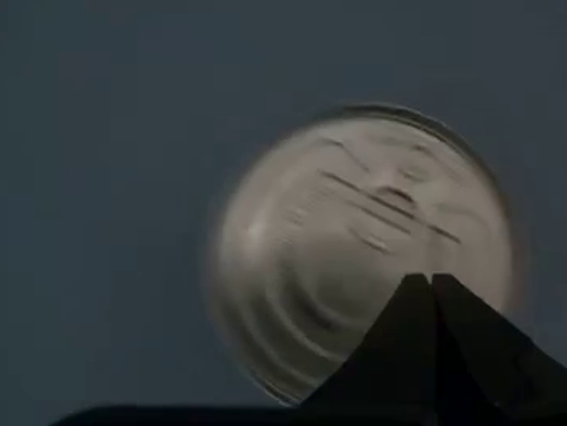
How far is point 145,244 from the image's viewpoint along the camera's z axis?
17.5 cm

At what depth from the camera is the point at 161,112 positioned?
180 millimetres

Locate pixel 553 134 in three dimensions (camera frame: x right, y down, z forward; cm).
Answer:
(9.3, -2.7, 16.9)

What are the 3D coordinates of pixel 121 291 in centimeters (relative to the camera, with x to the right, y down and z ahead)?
(-4.9, 2.4, 17.3)

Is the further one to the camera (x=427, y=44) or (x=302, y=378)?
(x=427, y=44)

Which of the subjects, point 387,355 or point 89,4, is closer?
point 387,355

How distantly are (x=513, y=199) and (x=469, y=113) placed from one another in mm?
33

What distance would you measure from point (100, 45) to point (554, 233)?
0.538 ft

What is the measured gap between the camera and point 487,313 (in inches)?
3.09

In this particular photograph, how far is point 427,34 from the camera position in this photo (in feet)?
0.579

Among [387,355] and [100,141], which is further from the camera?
[100,141]

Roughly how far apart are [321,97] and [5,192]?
0.341ft

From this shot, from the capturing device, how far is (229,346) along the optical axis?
0.166m

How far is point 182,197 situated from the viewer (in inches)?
6.92

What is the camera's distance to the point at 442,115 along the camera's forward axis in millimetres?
172

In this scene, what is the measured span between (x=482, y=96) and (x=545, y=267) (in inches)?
2.44

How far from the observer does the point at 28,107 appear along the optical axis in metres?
0.183

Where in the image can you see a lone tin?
(361, 247)
